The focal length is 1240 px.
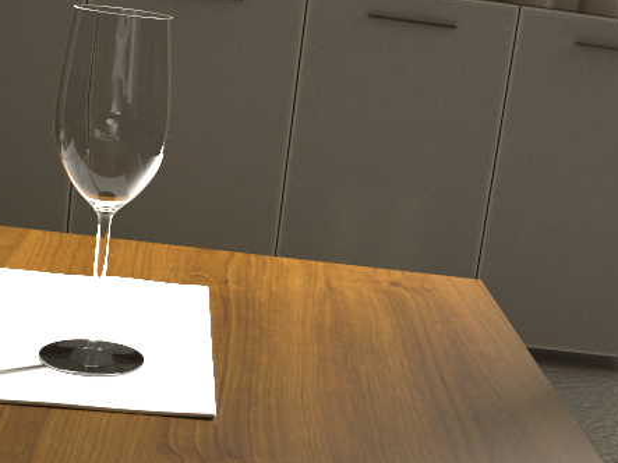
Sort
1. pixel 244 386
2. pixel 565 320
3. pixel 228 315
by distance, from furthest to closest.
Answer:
1. pixel 565 320
2. pixel 228 315
3. pixel 244 386

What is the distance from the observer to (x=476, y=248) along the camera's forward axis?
3516 millimetres

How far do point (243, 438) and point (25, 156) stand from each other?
2783 mm

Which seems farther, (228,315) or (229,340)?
(228,315)

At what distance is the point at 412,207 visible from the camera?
3481 millimetres

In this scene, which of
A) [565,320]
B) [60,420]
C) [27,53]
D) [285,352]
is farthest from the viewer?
[565,320]

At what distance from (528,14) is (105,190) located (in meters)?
2.75

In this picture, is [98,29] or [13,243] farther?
[13,243]

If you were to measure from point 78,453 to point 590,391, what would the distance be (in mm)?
2901

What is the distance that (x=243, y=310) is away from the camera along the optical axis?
1.00 m

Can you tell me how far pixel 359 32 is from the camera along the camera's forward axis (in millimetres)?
3366

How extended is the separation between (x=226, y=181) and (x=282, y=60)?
0.37 metres

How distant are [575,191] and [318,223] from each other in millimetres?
735

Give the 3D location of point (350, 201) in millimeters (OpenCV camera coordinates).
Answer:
(118, -84, 3470)

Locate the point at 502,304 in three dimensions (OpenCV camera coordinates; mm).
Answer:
(561, 212, 3557)

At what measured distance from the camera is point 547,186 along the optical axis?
3484 millimetres

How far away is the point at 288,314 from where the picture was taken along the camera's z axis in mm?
1007

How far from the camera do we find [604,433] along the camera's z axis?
3112mm

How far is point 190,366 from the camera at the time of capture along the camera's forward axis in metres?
0.85

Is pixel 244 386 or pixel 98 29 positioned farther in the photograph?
pixel 244 386

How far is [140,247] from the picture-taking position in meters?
1.16

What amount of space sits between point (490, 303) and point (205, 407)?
0.42 m

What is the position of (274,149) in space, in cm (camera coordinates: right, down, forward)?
(-10, -23, 343)
